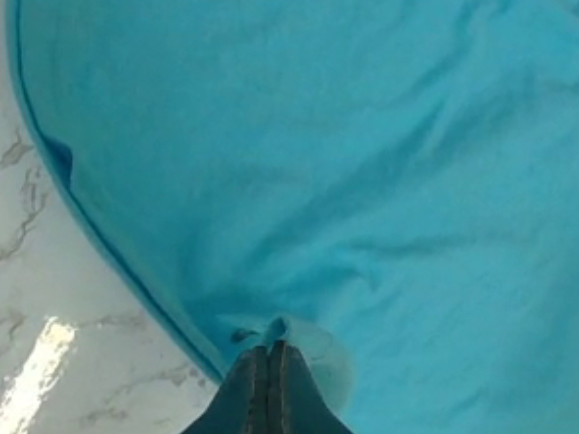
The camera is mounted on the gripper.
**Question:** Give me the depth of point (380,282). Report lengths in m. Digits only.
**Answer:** 0.305

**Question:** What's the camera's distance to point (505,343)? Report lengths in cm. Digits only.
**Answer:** 35.2

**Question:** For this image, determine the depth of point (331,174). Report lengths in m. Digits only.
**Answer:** 0.295

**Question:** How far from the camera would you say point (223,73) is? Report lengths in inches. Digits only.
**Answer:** 10.5

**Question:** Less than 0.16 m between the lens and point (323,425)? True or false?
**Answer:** True.

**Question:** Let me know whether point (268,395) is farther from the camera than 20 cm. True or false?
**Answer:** False.

